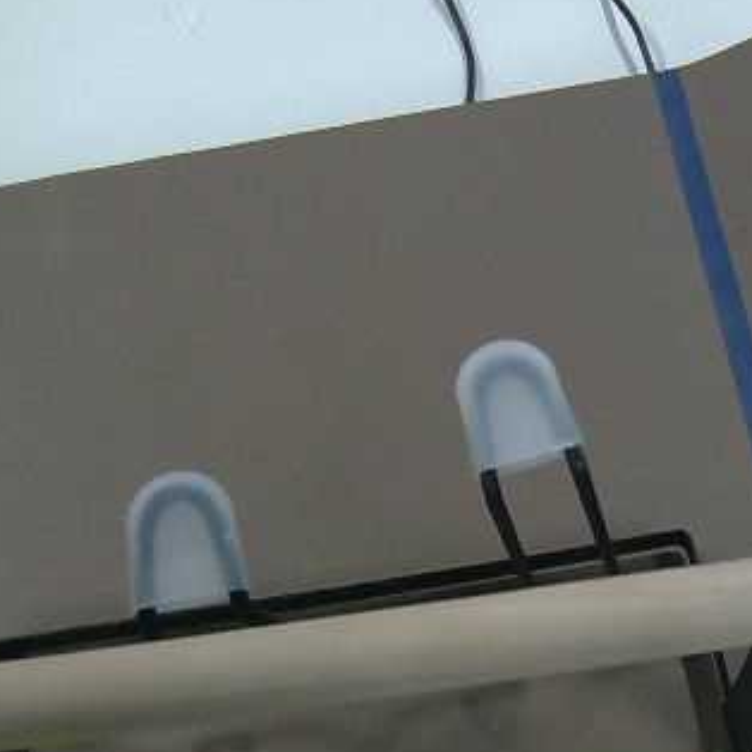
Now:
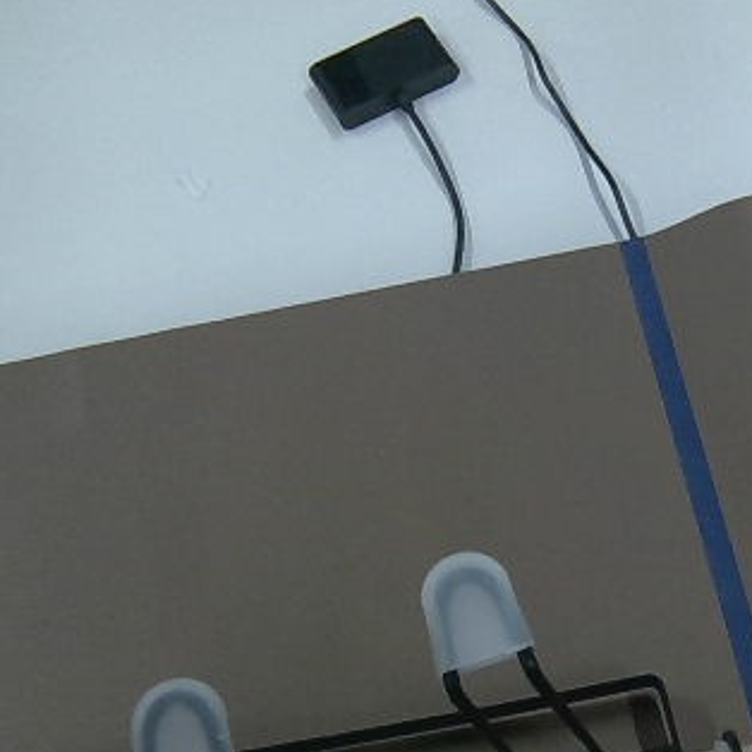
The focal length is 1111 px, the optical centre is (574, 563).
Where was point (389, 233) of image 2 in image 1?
[394, 76]
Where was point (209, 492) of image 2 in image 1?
[203, 331]
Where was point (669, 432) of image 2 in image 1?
[702, 277]
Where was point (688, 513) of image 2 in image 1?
[722, 364]
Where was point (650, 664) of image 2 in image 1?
[679, 520]
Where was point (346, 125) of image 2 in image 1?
out of view
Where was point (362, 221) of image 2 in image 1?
[366, 63]
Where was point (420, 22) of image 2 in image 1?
out of view
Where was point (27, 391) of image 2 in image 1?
[4, 219]
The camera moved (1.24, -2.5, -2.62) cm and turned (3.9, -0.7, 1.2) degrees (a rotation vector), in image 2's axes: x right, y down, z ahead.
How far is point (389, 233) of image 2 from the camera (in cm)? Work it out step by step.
In image 1: (394, 76)
Lens distortion: small
Corrected for the turn = (394, 76) rotated by (-3.9, 0.7, -1.2) degrees = (403, 168)
Disparity in y = 168 - 233 = -65 px
Pixels from centre = 168 - 563 = -395 px
Depth = (focal length * move down - pixels from centre * move ahead) / disparity = (1111 * (-2.5) - (-395) * (-2.62)) / (-65) = (-2777.5 - 1034.9) / (-65) = -3812.4 / (-65) = 58.7 cm
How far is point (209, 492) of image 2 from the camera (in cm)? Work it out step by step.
In image 1: (203, 331)
Lens distortion: small
Corrected for the turn = (203, 331) rotated by (-3.9, 0.7, -1.2) degrees = (218, 417)
Disparity in y = 417 - 492 = -75 px
Pixels from centre = 417 - 563 = -146 px
Depth = (focal length * move down - pixels from centre * move ahead) / disparity = (1111 * (-2.5) - (-146) * (-2.62)) / (-75) = (-2777.5 - 382.52) / (-75) = -3160.02 / (-75) = 42.1 cm
